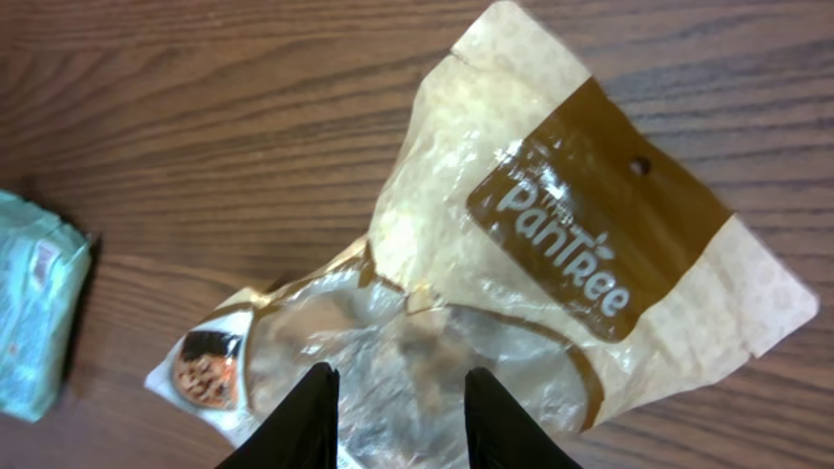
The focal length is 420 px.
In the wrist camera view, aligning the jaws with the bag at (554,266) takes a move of 48 millimeters to the right and 1 millimeter up.
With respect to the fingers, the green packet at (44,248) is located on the left.
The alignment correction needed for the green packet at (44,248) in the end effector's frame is 216 millimeters to the left and 39 millimeters down.
